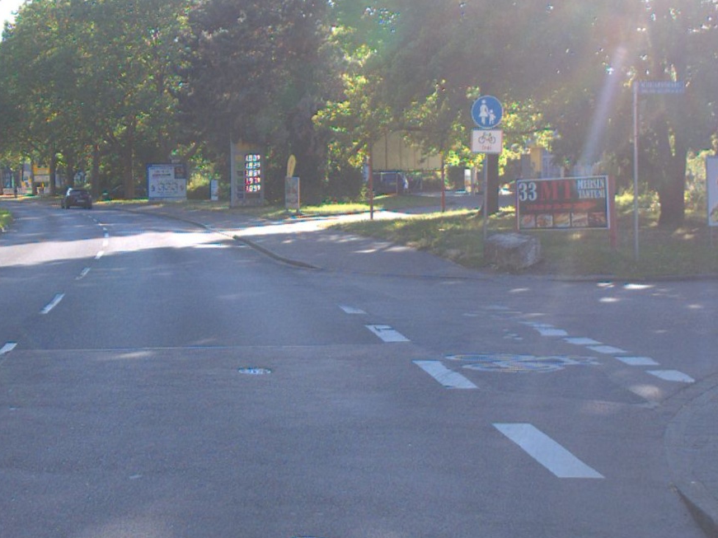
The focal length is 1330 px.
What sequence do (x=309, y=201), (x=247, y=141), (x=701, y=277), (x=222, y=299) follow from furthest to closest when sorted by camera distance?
(x=247, y=141) → (x=309, y=201) → (x=701, y=277) → (x=222, y=299)

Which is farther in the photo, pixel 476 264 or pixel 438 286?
pixel 476 264

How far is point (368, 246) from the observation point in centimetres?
2974

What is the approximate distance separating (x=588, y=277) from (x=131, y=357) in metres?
12.3

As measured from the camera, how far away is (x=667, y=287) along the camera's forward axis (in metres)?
20.5

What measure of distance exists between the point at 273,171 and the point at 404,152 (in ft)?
81.6

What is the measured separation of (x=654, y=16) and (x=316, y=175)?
35184 mm

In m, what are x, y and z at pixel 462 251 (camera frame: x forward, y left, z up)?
(25.91, -1.97, 0.33)

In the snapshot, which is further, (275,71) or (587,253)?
(275,71)

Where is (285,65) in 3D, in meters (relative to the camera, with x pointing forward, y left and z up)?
(65.70, 3.62, 9.62)

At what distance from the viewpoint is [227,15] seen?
78785 mm

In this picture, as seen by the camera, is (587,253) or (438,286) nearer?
(438,286)

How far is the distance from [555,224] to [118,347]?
14.0 meters

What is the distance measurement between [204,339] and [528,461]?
630cm

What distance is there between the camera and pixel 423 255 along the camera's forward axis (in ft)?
86.7

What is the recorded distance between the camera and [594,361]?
468 inches

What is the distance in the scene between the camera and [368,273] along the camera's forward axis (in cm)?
2400

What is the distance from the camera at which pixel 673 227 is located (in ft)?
102

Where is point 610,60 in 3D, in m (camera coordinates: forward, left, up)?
(32.80, -6.04, 4.82)

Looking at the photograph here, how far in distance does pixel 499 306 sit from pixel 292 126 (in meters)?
49.6

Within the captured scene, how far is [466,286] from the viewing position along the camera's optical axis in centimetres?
2067

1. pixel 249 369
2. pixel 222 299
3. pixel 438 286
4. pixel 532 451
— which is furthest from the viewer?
pixel 438 286

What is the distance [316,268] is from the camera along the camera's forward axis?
25.4 m
